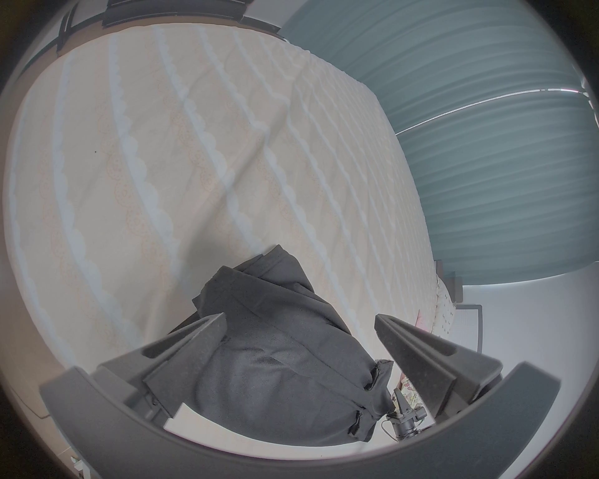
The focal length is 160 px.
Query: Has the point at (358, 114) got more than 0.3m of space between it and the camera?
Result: yep
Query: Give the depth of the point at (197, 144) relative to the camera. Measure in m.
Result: approx. 0.139m
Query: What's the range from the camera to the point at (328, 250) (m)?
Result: approx. 0.247m
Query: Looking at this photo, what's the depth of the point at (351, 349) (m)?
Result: approx. 0.231m
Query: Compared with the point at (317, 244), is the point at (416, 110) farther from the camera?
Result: yep
